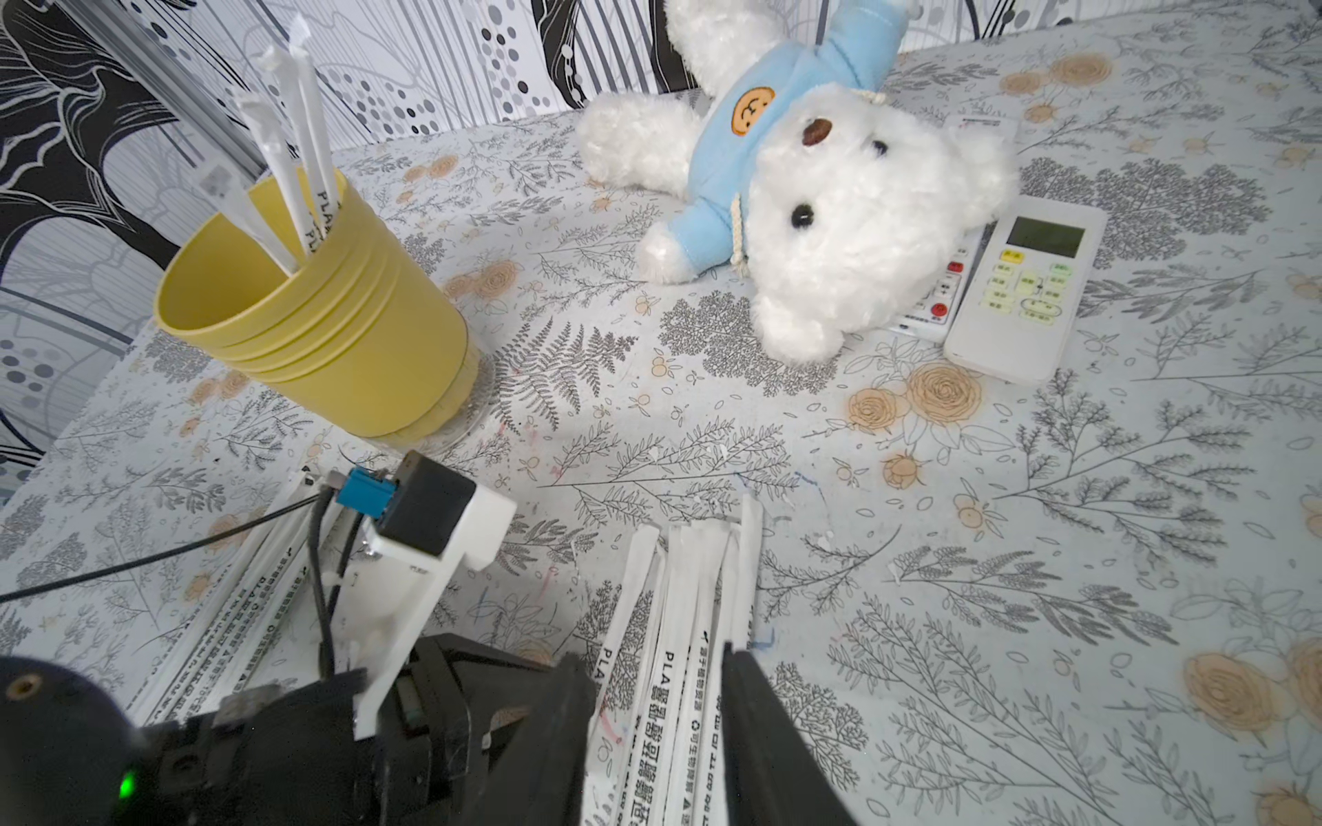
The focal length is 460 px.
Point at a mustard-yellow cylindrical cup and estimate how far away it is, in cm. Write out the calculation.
Pixel: (351, 336)
Edge pixels: (284, 394), (380, 219)
Apparent span = sqrt((380 - 284)^2 + (394 - 219)^2) = 200 px
Physical span ≈ 10.7 cm
Distance = focal length * physical span / apparent span = 460 * 10.7 / 200 = 24.6 cm
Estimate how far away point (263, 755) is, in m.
0.152
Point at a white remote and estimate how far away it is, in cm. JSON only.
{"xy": [1007, 336], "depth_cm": 26.5}
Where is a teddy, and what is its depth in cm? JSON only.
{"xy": [837, 196], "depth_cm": 23.8}
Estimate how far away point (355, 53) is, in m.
0.560
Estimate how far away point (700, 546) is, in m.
0.263
